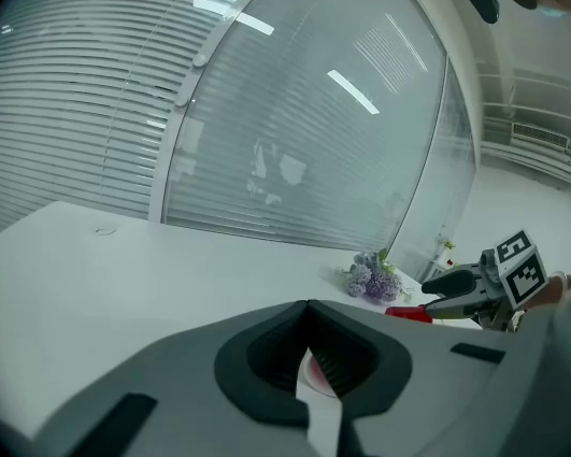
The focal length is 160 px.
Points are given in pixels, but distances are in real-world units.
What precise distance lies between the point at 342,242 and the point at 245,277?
0.490 metres

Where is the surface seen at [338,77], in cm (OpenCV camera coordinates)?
(15.3, -46.8, 37.2)

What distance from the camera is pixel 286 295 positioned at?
11.45 inches

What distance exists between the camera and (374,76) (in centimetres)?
40.3

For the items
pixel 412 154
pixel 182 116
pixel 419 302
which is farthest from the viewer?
pixel 412 154

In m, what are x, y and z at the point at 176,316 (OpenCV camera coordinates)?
(-0.137, 0.110, 0.173)

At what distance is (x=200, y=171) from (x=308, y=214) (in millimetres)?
345

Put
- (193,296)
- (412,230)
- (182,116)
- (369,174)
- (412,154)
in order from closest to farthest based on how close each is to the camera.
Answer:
(193,296) → (182,116) → (369,174) → (412,154) → (412,230)

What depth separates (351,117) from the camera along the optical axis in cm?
44.6

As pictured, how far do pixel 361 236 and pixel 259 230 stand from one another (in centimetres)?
48.8

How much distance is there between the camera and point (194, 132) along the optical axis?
1.046ft

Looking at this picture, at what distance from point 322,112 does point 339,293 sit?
497 mm

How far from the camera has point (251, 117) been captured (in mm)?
352

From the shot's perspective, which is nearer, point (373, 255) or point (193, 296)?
point (193, 296)

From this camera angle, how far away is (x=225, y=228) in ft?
1.465

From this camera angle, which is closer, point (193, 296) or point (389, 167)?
point (193, 296)

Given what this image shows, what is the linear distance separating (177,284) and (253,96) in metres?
0.428

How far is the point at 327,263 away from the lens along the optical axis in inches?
18.72

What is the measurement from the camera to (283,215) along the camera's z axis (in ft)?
1.650

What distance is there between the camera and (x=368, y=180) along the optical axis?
58.6cm

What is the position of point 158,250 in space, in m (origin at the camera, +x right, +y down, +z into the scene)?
(-0.239, 0.042, 0.269)

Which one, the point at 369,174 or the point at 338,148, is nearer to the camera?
the point at 338,148

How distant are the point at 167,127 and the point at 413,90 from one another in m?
0.994
